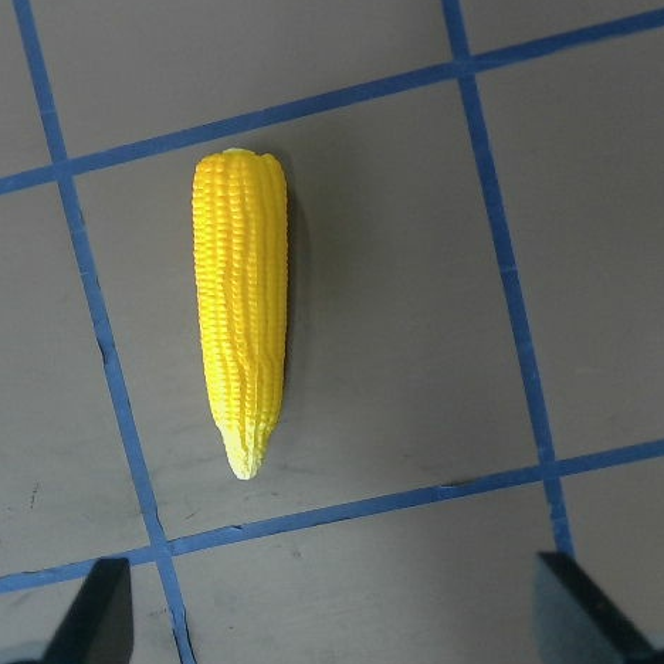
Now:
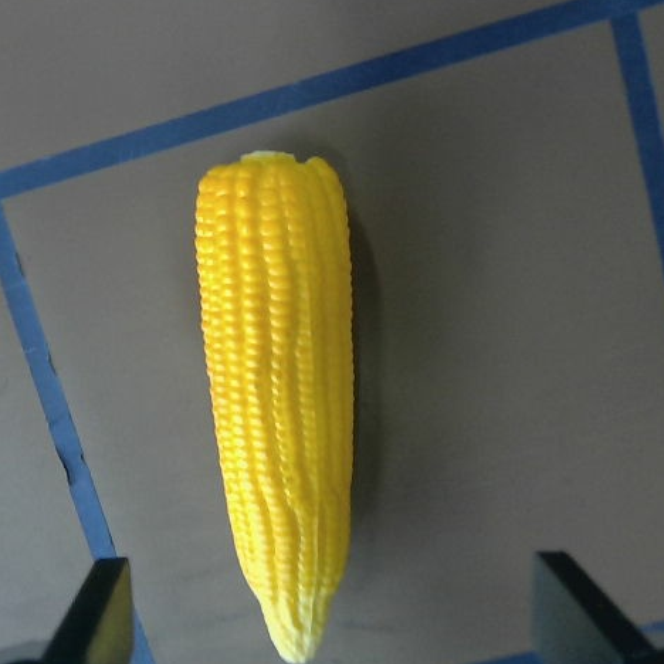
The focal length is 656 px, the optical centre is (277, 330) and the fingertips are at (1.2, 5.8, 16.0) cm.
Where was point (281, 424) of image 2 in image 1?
[236, 310]
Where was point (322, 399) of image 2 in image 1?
[262, 296]
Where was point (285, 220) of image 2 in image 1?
[244, 187]
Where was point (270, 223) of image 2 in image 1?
[234, 188]
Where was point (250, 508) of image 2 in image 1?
[216, 365]
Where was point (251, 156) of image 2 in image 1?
[228, 151]
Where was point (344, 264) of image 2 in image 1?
[280, 217]
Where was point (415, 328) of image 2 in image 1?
[331, 267]
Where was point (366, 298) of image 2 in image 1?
[301, 247]
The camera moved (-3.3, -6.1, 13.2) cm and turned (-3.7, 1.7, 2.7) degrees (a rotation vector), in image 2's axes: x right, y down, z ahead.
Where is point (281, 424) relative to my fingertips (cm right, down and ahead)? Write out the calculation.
In image 1: (236, 310)
Lens distortion: small
With the camera's turn undone = (236, 310) rotated by (3.7, -1.7, -2.7) degrees = (214, 270)
Shift in y = 270 - 424 = -154 px
Pixels from centre = 270 - 330 = -60 px
Depth = (focal length * move down - pixels from centre * move ahead) / shift = (656 * (-6.1) - (-60) * 13.2) / (-154) = (-4001.6 - (-792)) / (-154) = -3209.6 / (-154) = 20.8 cm
Right of the camera = (x - centre x) * depth / focal length = (281 - 277) * 20.8 / 656 = 0.1 cm
Down from the camera = (y - centre y) * depth / focal length = (424 - 330) * 20.8 / 656 = 3.0 cm
From the fingertips = (right, down, depth) - fingertips = (0.1, 3.0, 20.8) - (1.2, 5.8, 16.0) = (-1.1, -2.8, 4.8) cm
Between the fingers? no
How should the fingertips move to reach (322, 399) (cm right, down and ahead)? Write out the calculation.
In image 1: (262, 296)
Lens distortion: small
With the camera's turn undone = (262, 296) rotated by (3.7, -1.7, -2.7) degrees = (240, 254)
Shift in y = 254 - 399 = -145 px
Pixels from centre = 254 - 330 = -76 px
Depth = (focal length * move down - pixels from centre * move ahead) / shift = (656 * (-6.1) - (-76) * 13.2) / (-145) = (-4001.6 - (-1003.2)) / (-145) = -2998.4 / (-145) = 20.7 cm
Right of the camera = (x - centre x) * depth / focal length = (322 - 277) * 20.7 / 656 = 1.4 cm
Down from the camera = (y - centre y) * depth / focal length = (399 - 330) * 20.7 / 656 = 2.2 cm
From the fingertips = (right, down, depth) - fingertips = (1.4, 2.2, 20.7) - (1.2, 5.8, 16.0) = (0.2, -3.6, 4.7) cm
Between the fingers? no
